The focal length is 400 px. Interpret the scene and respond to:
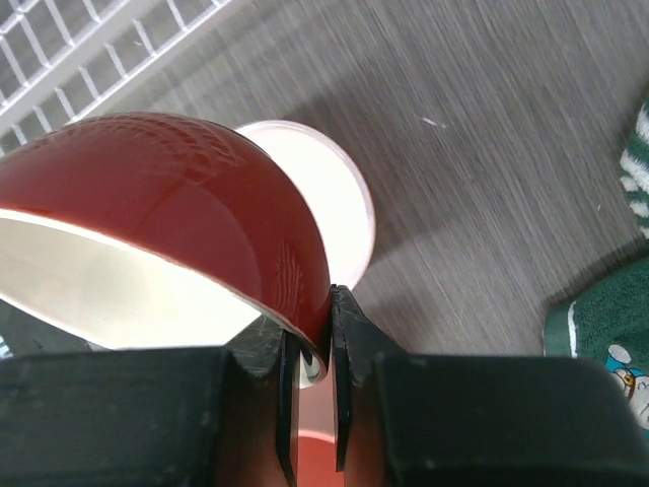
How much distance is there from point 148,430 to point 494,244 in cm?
25.4

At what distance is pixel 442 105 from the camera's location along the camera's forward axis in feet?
0.796

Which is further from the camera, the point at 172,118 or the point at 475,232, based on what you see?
the point at 475,232

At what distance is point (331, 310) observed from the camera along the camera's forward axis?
0.379ft

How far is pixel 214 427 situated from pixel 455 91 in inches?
9.69

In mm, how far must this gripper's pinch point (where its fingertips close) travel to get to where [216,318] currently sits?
47

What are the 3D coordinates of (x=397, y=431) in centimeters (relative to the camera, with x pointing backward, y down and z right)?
(-3.2, 1.5, 0.6)

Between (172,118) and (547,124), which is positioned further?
(547,124)

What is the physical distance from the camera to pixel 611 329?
0.225 m

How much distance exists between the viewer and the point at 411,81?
0.803ft

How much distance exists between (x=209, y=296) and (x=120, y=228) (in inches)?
3.60

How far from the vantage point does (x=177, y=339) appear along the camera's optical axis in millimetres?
164

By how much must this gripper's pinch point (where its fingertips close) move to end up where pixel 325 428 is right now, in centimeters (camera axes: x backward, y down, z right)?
(-2.3, 6.3, 0.2)

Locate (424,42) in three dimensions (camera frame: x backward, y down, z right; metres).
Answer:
(-0.237, -0.121, 0.059)

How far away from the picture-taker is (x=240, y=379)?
0.041 meters

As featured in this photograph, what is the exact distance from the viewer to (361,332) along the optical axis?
9.3 centimetres

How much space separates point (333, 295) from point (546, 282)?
18.7 cm

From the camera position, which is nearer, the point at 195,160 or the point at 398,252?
the point at 195,160

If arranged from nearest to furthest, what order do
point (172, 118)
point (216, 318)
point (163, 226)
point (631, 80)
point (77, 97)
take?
point (163, 226), point (172, 118), point (216, 318), point (631, 80), point (77, 97)

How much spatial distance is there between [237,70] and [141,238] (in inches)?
9.15

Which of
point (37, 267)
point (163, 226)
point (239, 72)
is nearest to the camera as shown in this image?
point (163, 226)

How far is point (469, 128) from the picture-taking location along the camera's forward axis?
24.1 centimetres

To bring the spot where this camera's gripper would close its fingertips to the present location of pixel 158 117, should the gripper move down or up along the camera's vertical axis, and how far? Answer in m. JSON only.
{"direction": "up", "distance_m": 0.053}

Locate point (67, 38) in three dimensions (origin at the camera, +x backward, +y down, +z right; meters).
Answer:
(-0.307, -0.160, -0.202)

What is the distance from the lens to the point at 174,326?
16.4 cm

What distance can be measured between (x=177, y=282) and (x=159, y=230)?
0.090 metres

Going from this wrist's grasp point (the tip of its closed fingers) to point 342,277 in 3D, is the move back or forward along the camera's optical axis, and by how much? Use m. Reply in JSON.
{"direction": "forward", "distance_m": 0.081}
